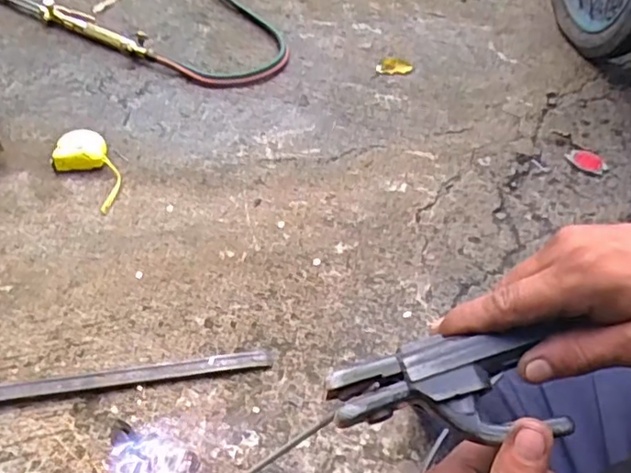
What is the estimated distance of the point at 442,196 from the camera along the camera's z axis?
1.06m

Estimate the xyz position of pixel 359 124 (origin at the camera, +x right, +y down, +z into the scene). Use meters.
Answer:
(0.094, -0.238, 1.258)

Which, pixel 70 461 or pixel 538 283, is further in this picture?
pixel 70 461

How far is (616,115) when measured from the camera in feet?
4.46

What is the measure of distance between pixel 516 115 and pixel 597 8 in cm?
62.9

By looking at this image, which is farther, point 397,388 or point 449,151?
point 449,151

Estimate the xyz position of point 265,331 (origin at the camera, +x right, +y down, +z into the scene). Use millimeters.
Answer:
(-69, 131, 824)

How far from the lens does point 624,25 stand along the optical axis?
51.03 inches

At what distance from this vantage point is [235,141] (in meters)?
1.16

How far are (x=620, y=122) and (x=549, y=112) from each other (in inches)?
6.25

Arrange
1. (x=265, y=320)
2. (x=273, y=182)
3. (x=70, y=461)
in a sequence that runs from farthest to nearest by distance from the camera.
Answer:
(x=273, y=182) > (x=265, y=320) > (x=70, y=461)

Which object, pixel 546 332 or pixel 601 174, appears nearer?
pixel 546 332

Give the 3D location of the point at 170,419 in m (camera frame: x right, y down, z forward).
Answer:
(-0.176, 0.221, 0.719)

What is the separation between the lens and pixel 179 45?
1.47 meters

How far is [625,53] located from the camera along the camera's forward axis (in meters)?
1.44

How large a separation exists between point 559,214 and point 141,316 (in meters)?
0.72

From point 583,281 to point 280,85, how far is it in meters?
1.13

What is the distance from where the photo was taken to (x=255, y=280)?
0.90 metres

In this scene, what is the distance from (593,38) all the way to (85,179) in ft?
4.02

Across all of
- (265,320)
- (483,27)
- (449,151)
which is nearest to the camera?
(265,320)

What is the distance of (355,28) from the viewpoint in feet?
5.30

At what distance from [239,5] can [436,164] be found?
0.81 metres

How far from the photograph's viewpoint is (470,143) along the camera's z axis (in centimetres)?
119.6
